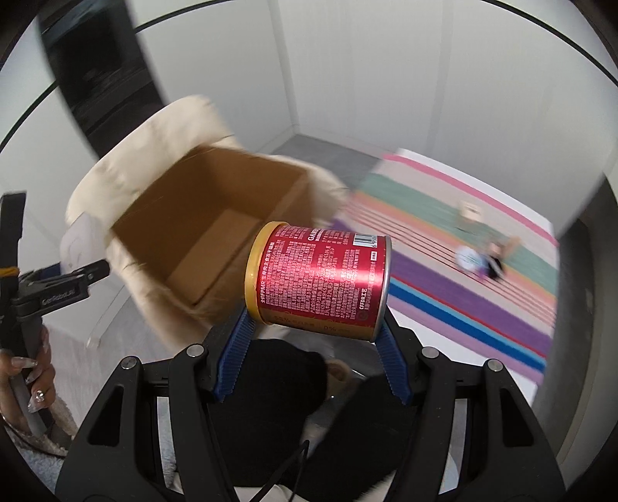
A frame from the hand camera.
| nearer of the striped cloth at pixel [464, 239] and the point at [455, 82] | the striped cloth at pixel [464, 239] |
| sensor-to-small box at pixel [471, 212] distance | 17.0 inches |
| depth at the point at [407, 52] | 27.6 inches |
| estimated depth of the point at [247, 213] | 23.2 inches |
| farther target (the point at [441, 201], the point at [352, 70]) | the point at [352, 70] |
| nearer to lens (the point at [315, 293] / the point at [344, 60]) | the point at [315, 293] |
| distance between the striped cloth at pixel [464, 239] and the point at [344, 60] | 40.6 inches |
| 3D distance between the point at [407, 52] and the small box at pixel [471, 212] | 31.5 inches |
